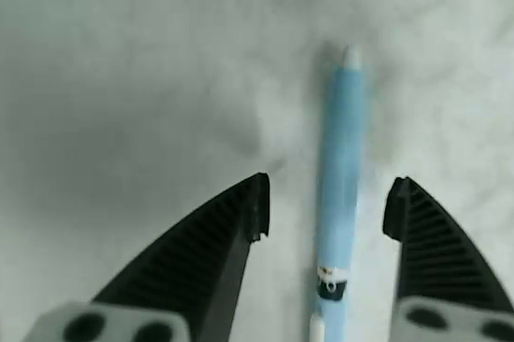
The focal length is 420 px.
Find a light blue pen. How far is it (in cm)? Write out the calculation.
Pixel: (340, 180)
Endpoints: (317, 200), (357, 203)
Apparent size = √((357 - 317)² + (203 - 200)²) = 40 px
Physical size ≈ 1.6 cm
Distance = focal length · physical size / apparent size = 420 · 1.6 / 40 = 16.8 cm
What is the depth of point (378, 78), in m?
0.152
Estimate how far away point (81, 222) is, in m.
0.174
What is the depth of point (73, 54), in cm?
15.1
